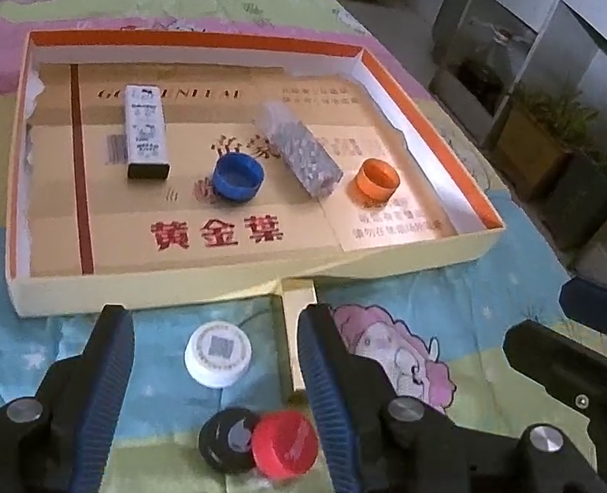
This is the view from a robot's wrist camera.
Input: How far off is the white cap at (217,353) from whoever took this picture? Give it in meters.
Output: About 0.212 meters
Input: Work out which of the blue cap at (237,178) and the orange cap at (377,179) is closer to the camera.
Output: The blue cap
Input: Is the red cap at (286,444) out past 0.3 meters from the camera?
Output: No
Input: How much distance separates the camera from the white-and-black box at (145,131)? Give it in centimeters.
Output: About 27.9 centimeters
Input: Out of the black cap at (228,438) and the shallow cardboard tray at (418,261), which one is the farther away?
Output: The shallow cardboard tray
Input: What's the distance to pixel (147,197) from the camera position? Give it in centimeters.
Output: About 26.6 centimeters
